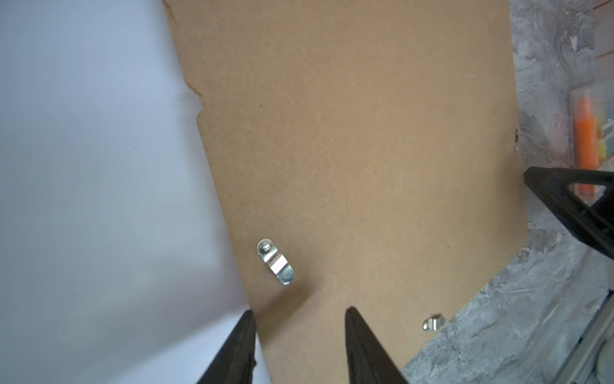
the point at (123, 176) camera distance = 3.7 inches
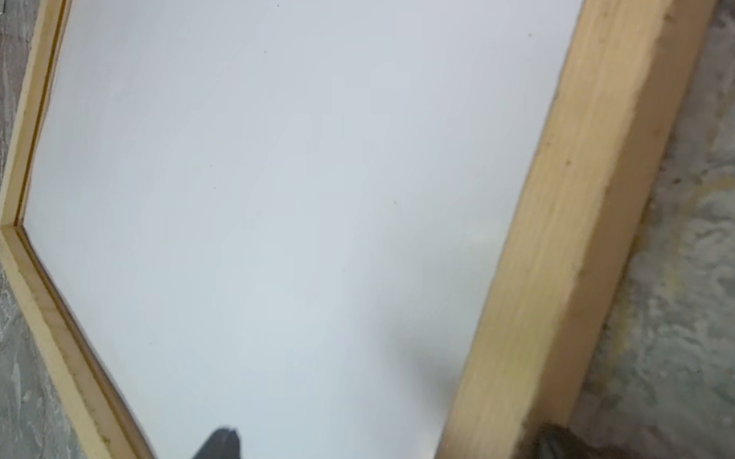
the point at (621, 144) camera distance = 3.2 inches
